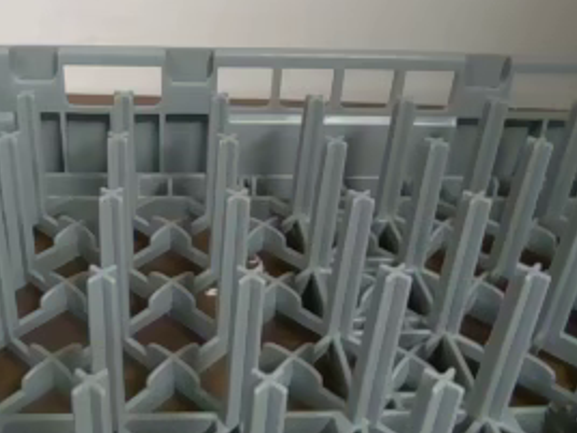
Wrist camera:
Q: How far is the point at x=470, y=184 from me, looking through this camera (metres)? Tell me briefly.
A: I'd estimate 0.462 metres.
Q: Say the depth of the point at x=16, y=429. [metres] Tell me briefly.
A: About 0.277 metres.
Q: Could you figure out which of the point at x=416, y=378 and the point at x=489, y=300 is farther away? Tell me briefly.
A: The more distant is the point at x=489, y=300.
